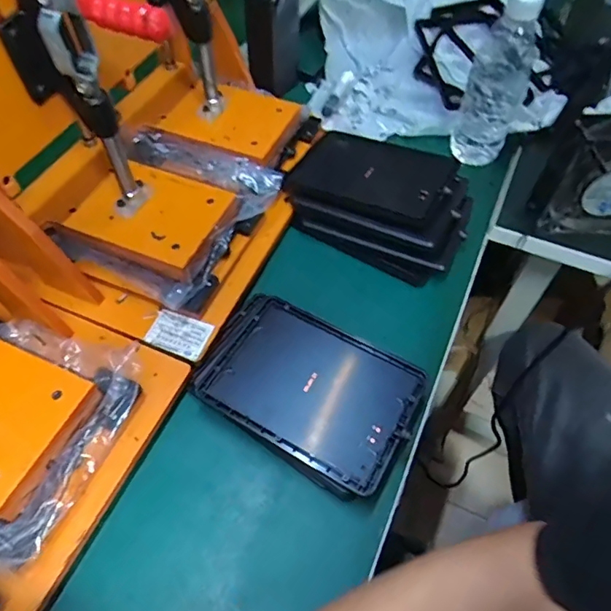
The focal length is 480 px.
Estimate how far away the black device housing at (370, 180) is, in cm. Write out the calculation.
Endpoints: (300, 160), (439, 195)
Real size ≈ 15.6 cm
Size in pixels = √((439 − 300)² + (195 − 160)²) = 143 px
Distance = focal length × real size / size in pixels = 480 × 15.6 / 143 = 52.4 cm
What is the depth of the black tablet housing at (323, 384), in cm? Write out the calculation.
Endpoints: (225, 328), (407, 440)
Real size ≈ 18.1 cm
Size in pixels = √((407 − 225)² + (440 − 328)²) = 214 px
Distance = focal length × real size / size in pixels = 480 × 18.1 / 214 = 40.6 cm
